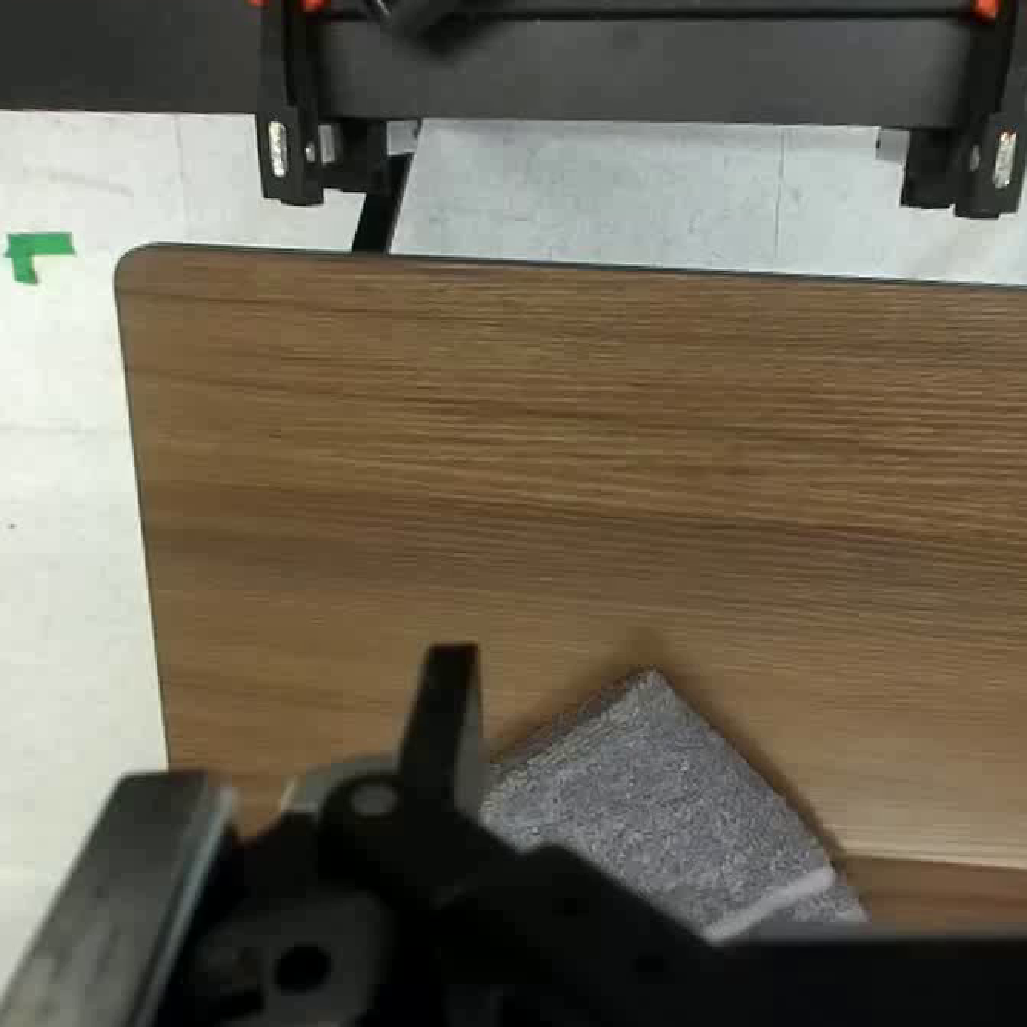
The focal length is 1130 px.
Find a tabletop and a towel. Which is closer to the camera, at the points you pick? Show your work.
Tabletop: at (847, 463), depth: about 49.0 cm
Towel: at (663, 801), depth: about 55.4 cm
Comparison: 49.0 < 55.4
Closer: tabletop
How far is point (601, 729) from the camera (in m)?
0.54
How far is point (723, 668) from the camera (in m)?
0.54
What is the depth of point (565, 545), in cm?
51.6
